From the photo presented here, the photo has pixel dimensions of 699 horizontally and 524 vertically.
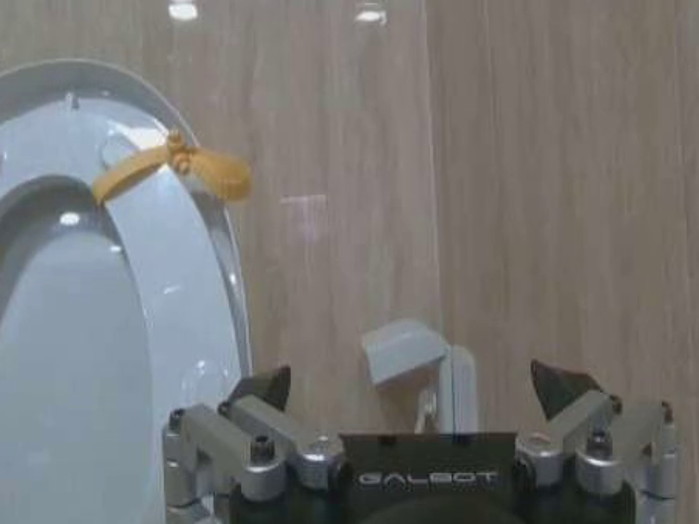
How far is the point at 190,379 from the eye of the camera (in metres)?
0.463

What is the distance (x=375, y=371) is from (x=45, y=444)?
0.346 m

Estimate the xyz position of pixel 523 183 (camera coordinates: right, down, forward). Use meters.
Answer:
(0.180, -0.061, 0.503)

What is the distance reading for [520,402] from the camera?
55.3 cm

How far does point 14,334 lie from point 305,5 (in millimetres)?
523

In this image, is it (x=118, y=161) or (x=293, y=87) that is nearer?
(x=118, y=161)

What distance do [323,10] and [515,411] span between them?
546mm

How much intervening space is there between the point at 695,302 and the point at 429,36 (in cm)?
60.5

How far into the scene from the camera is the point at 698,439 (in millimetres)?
285

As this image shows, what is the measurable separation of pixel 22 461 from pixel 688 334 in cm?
57.0

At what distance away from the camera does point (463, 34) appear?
64.9 centimetres

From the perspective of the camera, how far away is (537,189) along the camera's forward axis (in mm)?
473

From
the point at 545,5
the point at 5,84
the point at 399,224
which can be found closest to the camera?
the point at 545,5

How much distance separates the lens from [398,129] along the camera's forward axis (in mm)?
793

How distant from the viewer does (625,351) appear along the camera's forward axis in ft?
1.149

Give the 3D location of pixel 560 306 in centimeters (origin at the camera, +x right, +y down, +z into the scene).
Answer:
(19.0, 3.0, 44.0)

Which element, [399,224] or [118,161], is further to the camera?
[399,224]

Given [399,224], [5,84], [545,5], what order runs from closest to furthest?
1. [545,5]
2. [5,84]
3. [399,224]

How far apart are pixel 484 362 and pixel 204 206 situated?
0.355 metres

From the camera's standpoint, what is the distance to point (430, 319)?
30.25 inches

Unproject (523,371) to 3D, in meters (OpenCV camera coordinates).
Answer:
(0.188, 0.088, 0.531)

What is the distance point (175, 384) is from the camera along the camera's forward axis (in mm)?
463

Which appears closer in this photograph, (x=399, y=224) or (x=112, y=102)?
(x=112, y=102)
